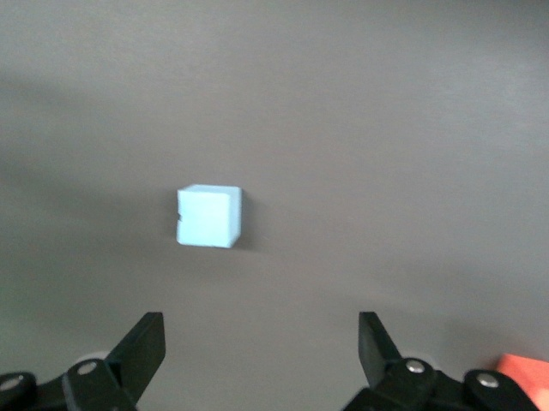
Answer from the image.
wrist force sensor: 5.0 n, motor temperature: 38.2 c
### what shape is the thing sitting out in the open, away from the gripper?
it's shaped like a cube.

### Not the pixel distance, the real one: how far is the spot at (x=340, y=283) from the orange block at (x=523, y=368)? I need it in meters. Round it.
0.26

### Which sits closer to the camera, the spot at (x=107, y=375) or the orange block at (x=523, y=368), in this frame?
spot at (x=107, y=375)

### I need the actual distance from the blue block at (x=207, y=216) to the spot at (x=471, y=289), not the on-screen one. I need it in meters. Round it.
0.35

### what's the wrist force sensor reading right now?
5.0 n

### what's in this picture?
a pale blue block sits on a plain grey surface, with two black gripper fingers at the bottom and part of an orange object at the lower right edge.

